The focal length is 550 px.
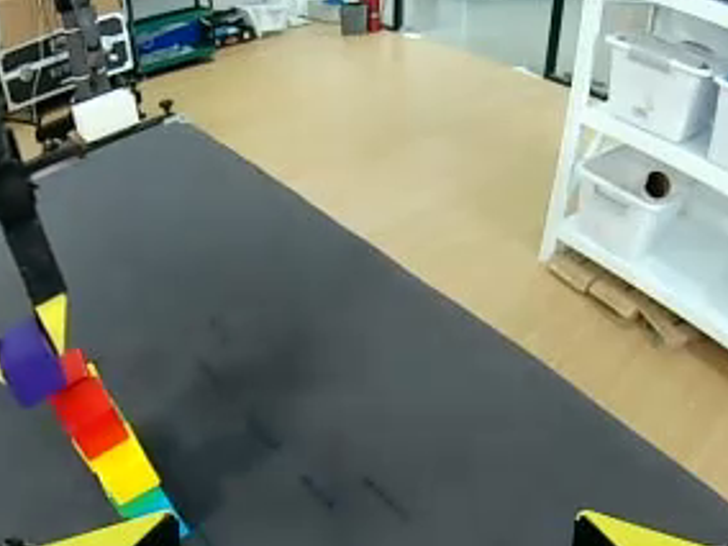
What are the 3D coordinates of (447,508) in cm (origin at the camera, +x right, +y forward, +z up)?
(5.5, 33.8, -15.8)

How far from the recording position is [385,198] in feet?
6.635

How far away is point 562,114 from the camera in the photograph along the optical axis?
270.4 centimetres

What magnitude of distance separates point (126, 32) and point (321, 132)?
1.288m

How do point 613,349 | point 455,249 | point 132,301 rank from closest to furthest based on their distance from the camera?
point 132,301, point 613,349, point 455,249

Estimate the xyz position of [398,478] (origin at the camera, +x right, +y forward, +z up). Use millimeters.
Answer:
(23, 359, -142)

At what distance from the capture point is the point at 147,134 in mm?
842

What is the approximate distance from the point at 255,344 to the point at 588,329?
1.245 m

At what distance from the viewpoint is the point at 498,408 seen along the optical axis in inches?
15.88

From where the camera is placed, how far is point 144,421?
0.400 m

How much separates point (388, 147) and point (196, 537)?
2.166m

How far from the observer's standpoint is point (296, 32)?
4.017 meters

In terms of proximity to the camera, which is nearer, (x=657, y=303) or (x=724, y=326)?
(x=724, y=326)

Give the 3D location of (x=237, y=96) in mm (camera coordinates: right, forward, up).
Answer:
(-721, 2914, 1011)

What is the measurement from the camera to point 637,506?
32.5 centimetres

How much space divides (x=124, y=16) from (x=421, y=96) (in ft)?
5.583

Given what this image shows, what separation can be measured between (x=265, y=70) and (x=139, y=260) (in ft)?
9.829

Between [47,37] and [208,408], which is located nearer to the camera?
[208,408]

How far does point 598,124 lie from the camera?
53.38 inches

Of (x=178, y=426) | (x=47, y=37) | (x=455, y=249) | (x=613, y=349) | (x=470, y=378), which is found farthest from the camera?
(x=47, y=37)

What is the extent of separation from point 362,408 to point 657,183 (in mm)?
1185

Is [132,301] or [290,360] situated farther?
[132,301]

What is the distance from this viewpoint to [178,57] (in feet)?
10.530
